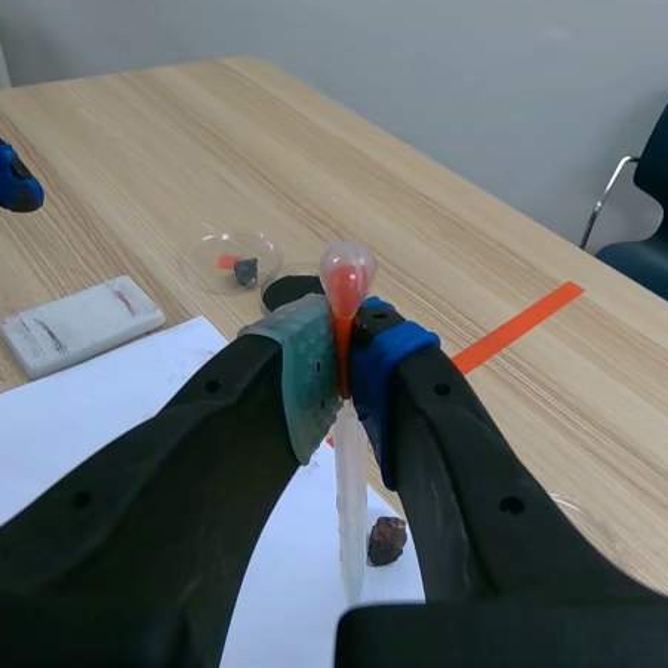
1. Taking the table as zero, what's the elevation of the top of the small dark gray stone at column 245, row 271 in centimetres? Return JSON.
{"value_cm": 2.0}
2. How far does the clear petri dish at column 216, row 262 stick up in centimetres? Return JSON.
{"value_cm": 2.1}
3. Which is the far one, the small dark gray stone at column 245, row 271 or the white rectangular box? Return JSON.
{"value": "small dark gray stone"}
